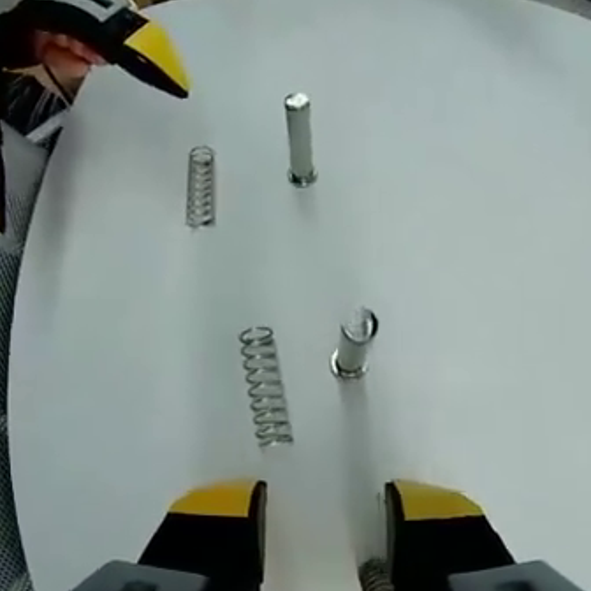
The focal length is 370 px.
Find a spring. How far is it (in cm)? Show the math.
Pixel: (257, 342)
Opposite edges: (253, 327), (275, 444)
Apparent size = √((275 - 253)² + (444 - 327)²) = 119 px
Physical size ≈ 5.7 cm
Depth = focal length × physical size / apparent size = 370 × 5.7 / 119 = 17.7 cm
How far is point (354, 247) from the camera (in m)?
0.197
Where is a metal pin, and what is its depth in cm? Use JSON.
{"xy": [298, 104], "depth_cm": 14.8}
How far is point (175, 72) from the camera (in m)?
0.140
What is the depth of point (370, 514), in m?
0.150
